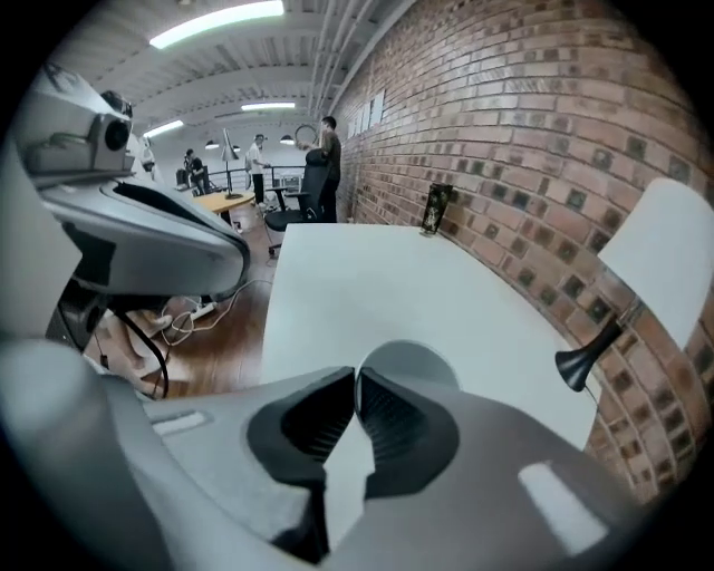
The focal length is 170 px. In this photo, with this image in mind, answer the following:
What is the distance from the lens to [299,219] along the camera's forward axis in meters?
1.667

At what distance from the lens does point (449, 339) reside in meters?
0.244

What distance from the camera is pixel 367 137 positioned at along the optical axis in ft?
4.299

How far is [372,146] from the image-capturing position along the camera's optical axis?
1.244m

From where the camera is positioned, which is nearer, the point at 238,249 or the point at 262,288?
the point at 238,249

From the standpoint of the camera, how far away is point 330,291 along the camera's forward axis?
1.004 ft

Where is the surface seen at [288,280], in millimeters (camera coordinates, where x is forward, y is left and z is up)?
(317, 137, 7)

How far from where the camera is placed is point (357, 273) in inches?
14.20

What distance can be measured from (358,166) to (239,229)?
2337 millimetres

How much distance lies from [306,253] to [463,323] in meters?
0.378

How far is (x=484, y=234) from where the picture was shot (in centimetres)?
47.2

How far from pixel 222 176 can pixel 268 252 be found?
4402mm

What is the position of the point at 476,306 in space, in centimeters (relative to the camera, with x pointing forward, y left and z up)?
(31.6, -25.6, -4.7)

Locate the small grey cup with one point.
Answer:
(411, 359)

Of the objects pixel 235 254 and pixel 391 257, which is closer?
pixel 235 254

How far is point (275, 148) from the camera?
12.115 ft

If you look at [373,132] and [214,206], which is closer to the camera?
[214,206]

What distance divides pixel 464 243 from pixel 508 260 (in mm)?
183
